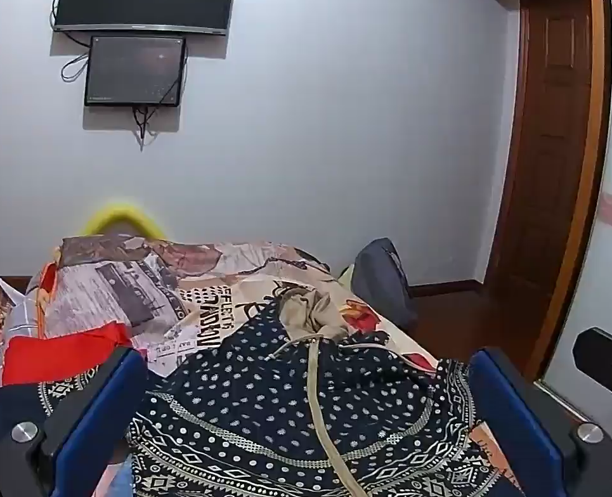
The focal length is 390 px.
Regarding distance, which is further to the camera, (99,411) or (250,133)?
(250,133)

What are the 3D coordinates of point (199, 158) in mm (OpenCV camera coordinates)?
(-445, -374, 1554)

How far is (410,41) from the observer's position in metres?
1.73

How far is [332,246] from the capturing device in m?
1.92

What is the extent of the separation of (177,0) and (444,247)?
1.91 metres

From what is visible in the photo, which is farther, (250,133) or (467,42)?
(467,42)

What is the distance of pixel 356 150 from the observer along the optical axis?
180.6 centimetres

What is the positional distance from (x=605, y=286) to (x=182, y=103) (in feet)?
5.67

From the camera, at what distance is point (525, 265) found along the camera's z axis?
2005mm

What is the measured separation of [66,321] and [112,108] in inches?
41.84

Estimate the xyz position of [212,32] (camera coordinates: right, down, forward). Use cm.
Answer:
(-37.3, -86.0, 134.7)

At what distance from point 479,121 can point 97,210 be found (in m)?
2.06

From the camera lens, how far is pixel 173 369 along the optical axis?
59.1cm

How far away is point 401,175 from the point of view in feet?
6.38

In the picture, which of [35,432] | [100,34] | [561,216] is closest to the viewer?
[35,432]

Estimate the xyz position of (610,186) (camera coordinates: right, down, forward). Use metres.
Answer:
(1.009, -0.199, 0.989)

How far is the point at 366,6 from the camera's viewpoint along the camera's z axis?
5.215ft

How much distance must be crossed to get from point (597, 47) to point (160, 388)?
152.5 centimetres

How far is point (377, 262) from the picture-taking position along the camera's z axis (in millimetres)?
1828

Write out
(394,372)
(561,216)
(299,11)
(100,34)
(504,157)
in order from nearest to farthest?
1. (394,372)
2. (100,34)
3. (299,11)
4. (561,216)
5. (504,157)

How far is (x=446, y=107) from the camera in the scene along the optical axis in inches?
75.82

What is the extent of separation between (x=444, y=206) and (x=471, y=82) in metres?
0.74

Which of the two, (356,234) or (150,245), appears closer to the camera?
(150,245)
